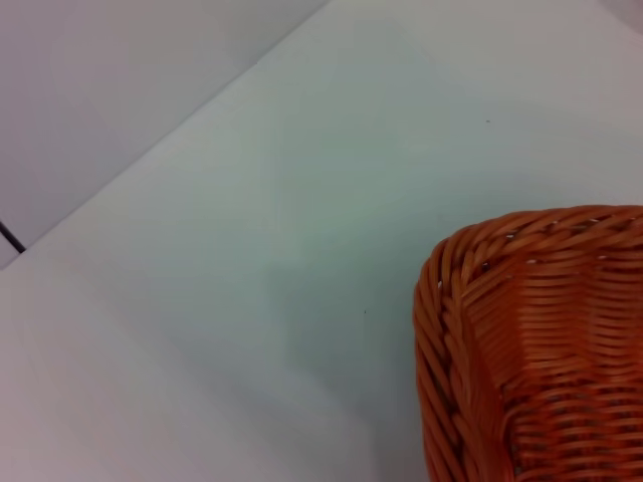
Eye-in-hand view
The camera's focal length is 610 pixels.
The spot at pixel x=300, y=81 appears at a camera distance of 0.385 meters.
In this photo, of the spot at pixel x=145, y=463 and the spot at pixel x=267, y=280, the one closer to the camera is the spot at pixel x=145, y=463.
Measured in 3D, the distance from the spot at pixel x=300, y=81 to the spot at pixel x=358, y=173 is 0.083 meters.
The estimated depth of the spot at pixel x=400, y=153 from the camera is 0.345 meters.
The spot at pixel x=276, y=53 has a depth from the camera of 0.402 meters.
